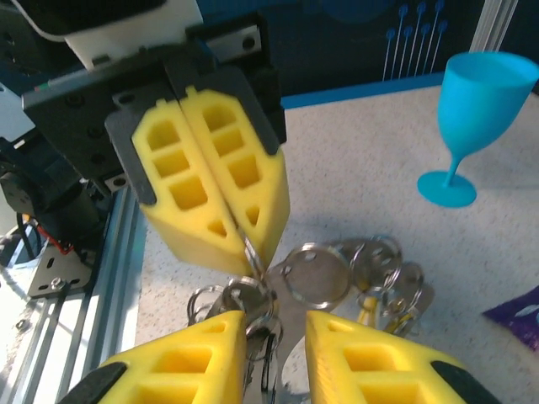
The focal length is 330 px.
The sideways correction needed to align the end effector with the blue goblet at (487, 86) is 199 millimeters right.
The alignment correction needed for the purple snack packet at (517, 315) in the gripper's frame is 226 millimeters right and 152 millimeters down.
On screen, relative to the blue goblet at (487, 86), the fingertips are lower.
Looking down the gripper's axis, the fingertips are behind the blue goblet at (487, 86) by 254 millimeters.
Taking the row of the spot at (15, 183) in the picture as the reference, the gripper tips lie below it.
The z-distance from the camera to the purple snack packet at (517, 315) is 302 millimeters.
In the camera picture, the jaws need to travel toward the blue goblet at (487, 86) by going up.
